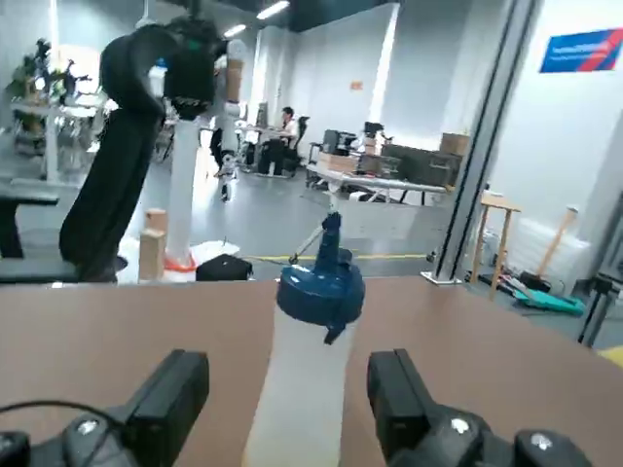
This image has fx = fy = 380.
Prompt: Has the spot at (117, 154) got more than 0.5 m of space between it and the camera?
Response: Yes.

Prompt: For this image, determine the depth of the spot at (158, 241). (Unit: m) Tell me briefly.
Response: 1.79 m.

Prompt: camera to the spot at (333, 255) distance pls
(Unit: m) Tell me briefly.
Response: 0.22 m from the camera.

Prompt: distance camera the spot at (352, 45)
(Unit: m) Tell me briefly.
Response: 5.98 m.

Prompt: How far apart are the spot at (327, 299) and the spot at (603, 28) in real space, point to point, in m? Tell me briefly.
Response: The distance is about 3.82 m.

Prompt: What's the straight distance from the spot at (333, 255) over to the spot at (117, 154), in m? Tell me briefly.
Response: Just about 0.85 m.

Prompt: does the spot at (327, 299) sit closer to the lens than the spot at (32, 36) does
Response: Yes.

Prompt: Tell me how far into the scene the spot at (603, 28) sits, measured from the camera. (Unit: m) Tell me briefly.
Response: Roughly 2.87 m from the viewpoint.

